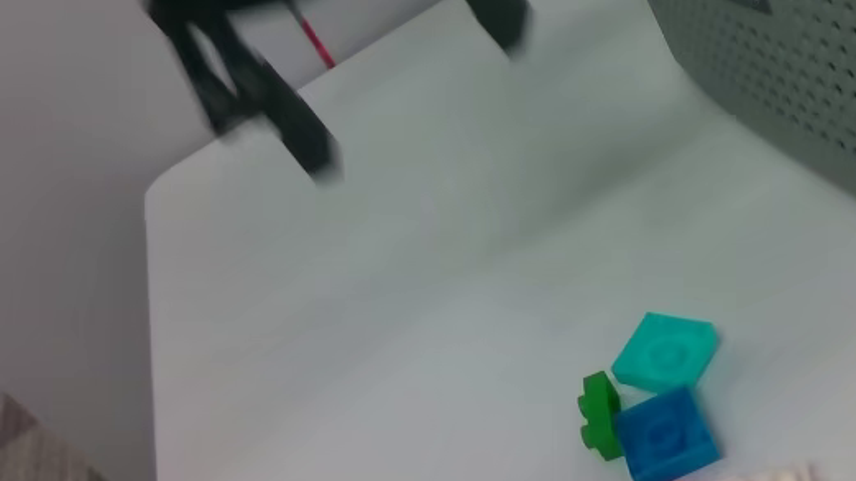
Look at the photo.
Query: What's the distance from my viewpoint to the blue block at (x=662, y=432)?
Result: About 0.36 meters.
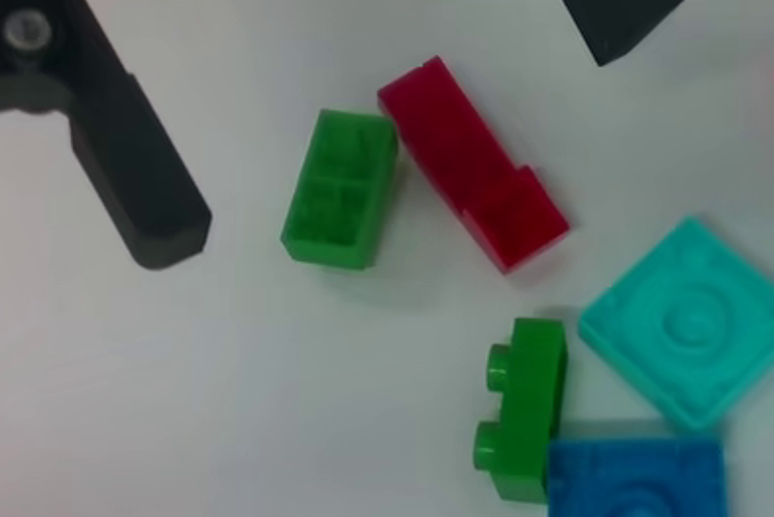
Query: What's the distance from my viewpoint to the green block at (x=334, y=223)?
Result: About 0.24 meters.
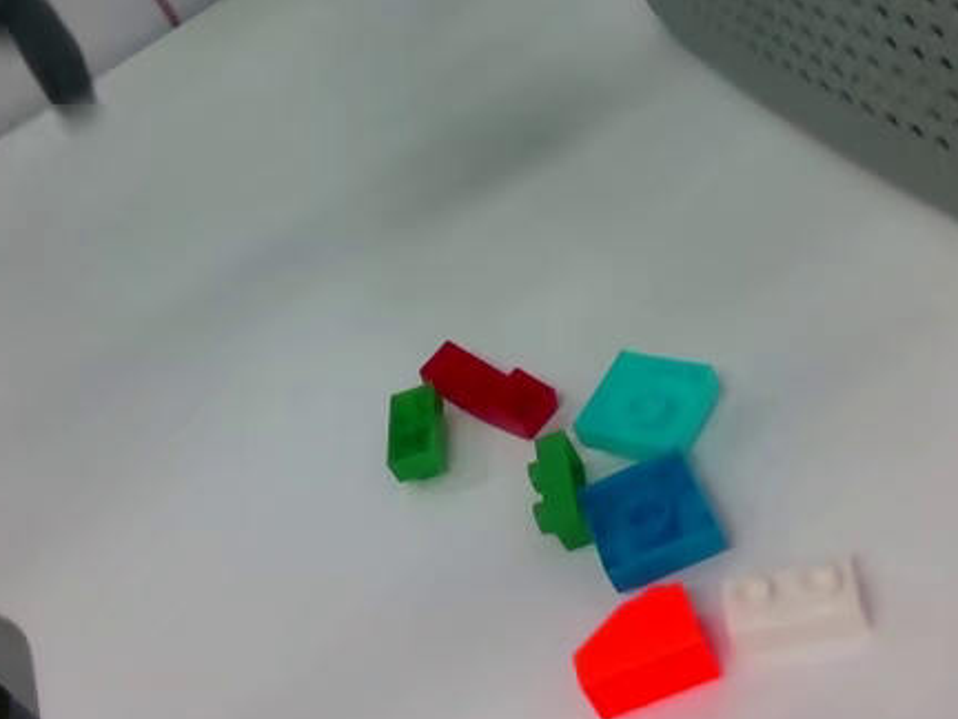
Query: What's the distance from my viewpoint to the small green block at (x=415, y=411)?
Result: About 0.44 meters.
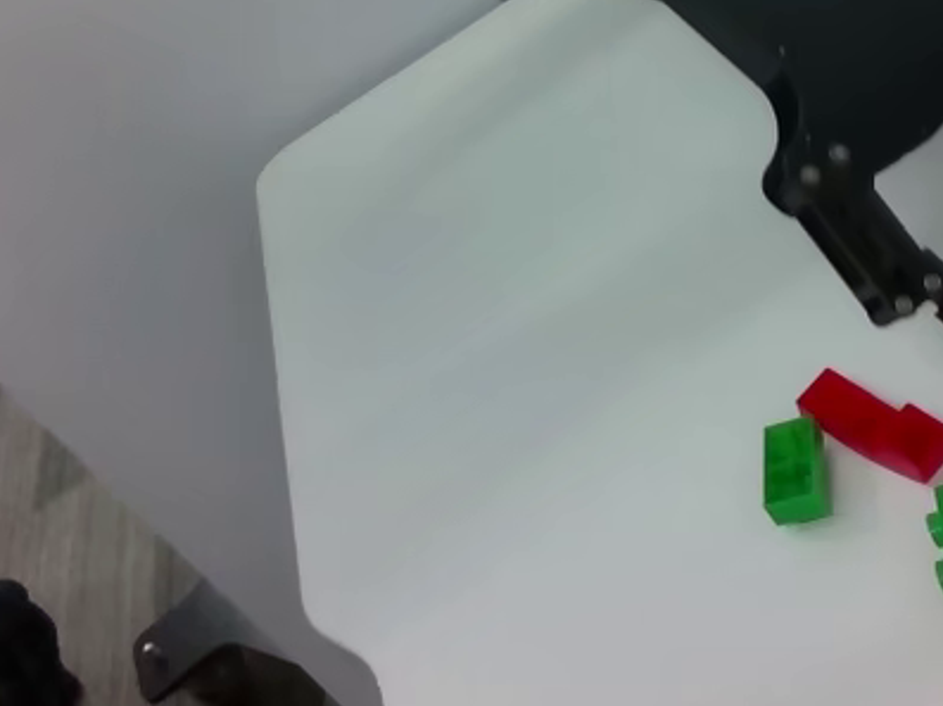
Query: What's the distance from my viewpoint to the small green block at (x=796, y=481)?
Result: About 0.42 meters.
